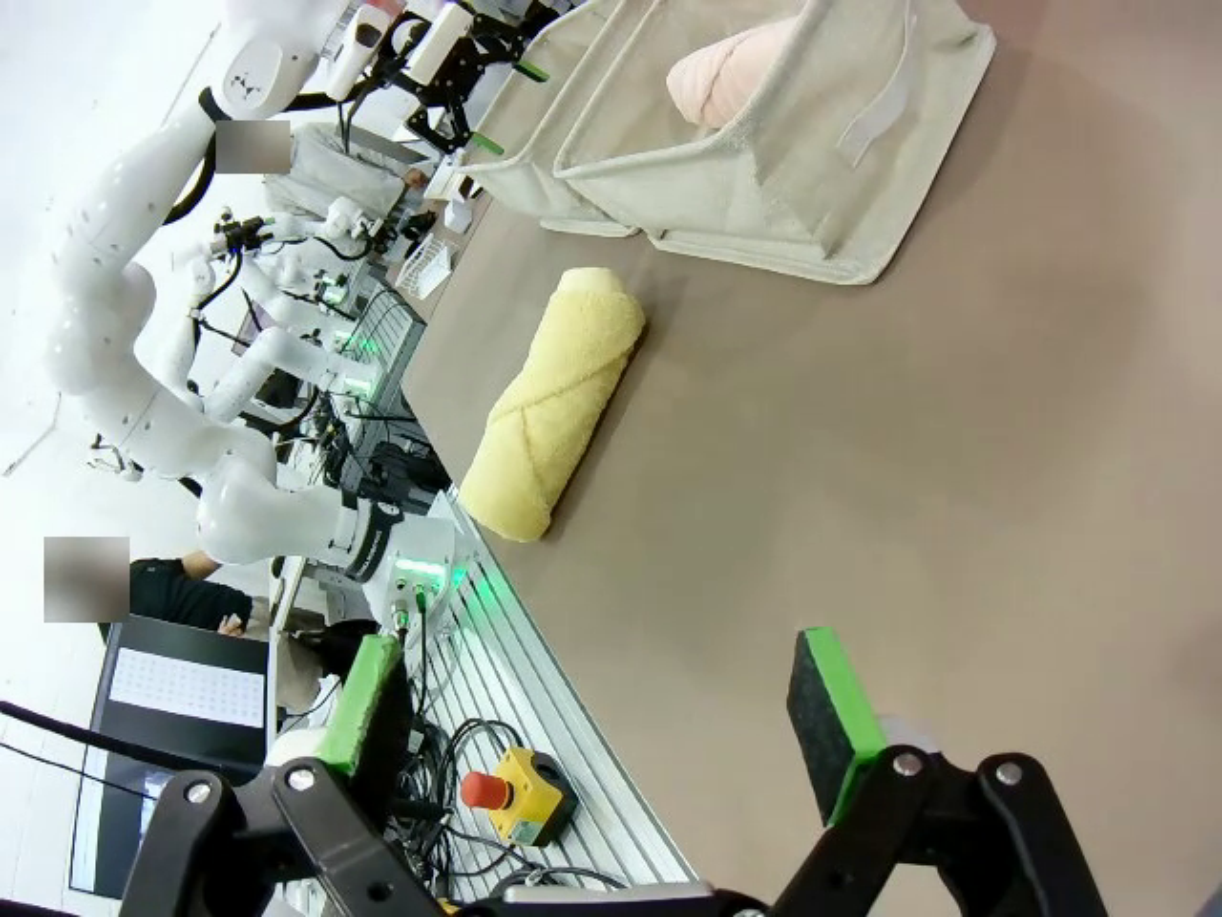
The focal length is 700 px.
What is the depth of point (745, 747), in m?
0.336
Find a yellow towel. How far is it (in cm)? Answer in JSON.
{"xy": [554, 402], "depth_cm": 52.7}
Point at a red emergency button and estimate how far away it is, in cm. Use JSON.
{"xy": [501, 788], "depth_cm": 62.3}
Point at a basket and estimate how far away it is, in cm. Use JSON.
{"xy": [802, 190], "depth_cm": 33.1}
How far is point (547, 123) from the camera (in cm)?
54.2
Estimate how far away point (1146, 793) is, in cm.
17.6
